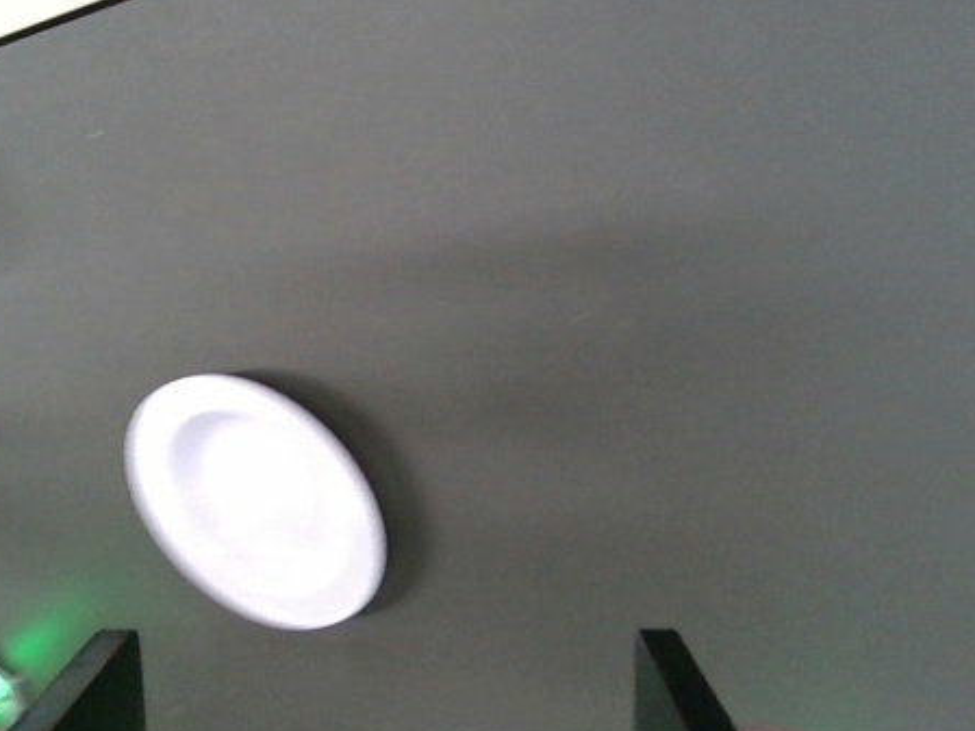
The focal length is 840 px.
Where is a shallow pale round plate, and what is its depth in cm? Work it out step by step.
Position in the image: (259, 506)
Edges: (150, 396), (362, 608)
Size in pixels = √((362 − 150)² + (608 − 396)²) = 300 px
Physical size ≈ 21.9 cm
Distance = focal length × physical size / size in pixels = 840 × 21.9 / 300 = 61.3 cm
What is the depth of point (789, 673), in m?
0.521
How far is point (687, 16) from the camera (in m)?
0.392
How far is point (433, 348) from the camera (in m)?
0.534
